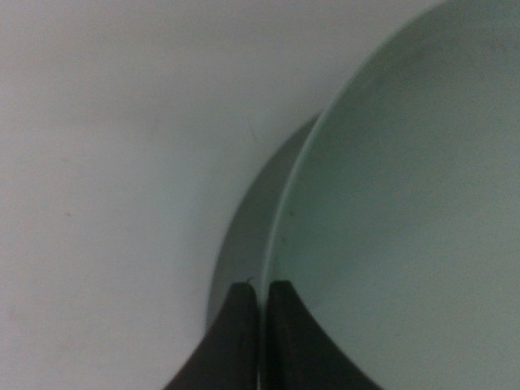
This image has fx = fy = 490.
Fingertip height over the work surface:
0.067 m
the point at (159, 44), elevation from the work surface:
0.000 m
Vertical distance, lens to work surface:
0.182 m
